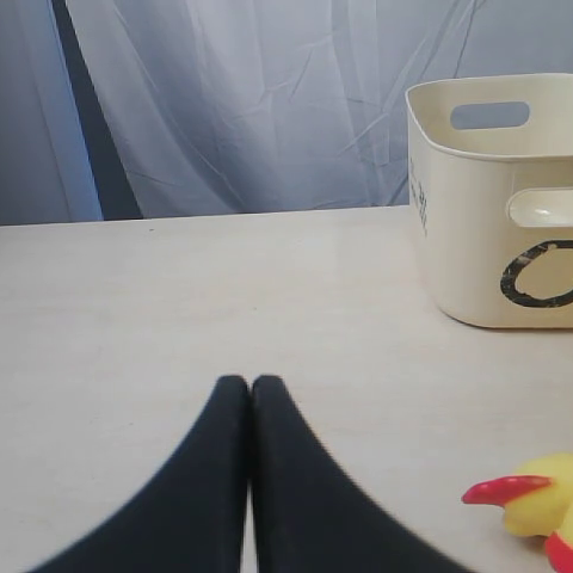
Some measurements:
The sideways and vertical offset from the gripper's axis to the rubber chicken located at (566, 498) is 0.141 m to the right and 0.120 m down.
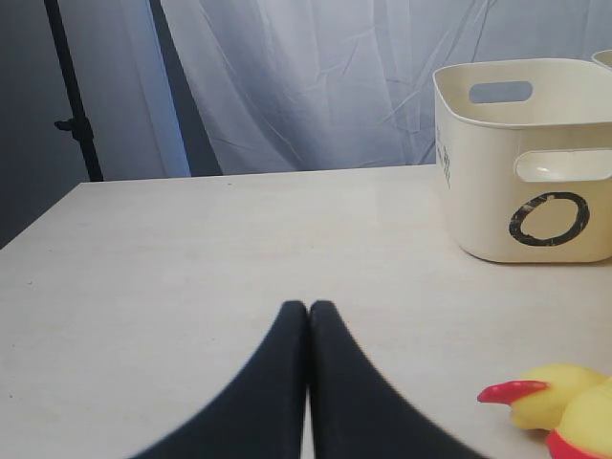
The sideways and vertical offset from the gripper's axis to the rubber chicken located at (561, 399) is 0.141 m to the right and 0.120 m down.
